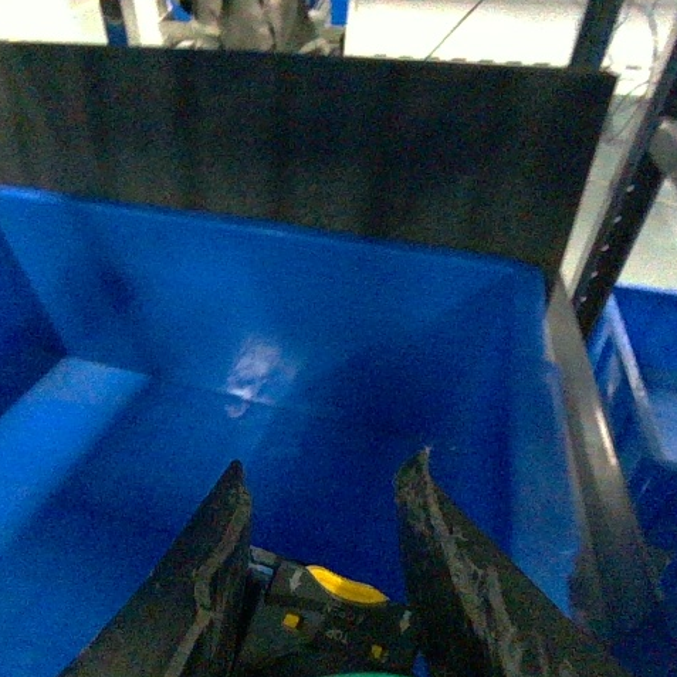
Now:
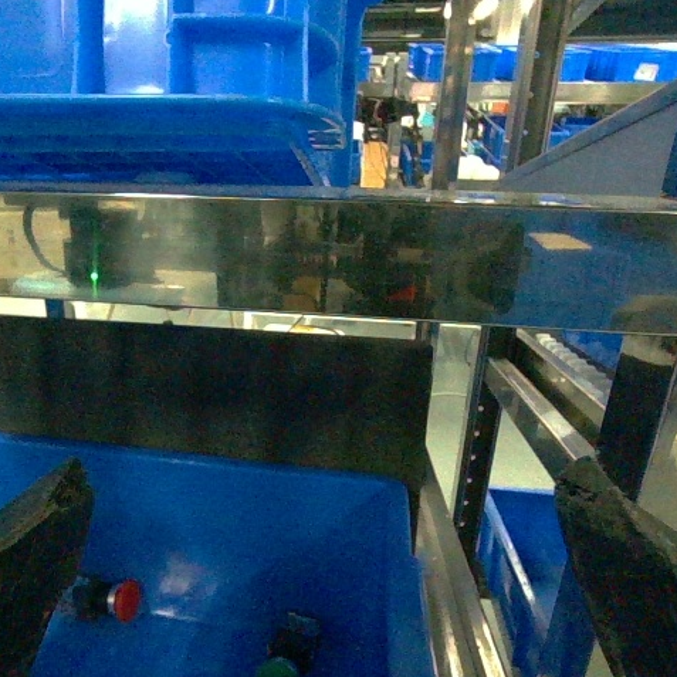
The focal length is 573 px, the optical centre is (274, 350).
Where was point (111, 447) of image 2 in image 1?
[176, 211]
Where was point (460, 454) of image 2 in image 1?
[589, 245]
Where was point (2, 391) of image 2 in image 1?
[49, 140]
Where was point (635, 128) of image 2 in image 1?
out of view
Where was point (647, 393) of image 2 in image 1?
out of view
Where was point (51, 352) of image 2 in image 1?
[99, 89]
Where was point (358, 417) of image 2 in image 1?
[488, 180]
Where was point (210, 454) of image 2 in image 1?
[293, 223]
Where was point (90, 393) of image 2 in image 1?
[148, 143]
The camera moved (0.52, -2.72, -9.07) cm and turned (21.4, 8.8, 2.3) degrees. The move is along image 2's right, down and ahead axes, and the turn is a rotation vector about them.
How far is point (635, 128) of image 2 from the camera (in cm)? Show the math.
Match in image 1: out of view, so can't triangulate
Depth by eye: about 29.1 cm
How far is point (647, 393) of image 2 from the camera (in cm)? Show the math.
Match in image 1: out of view, so can't triangulate
Depth by eye: about 18.8 cm
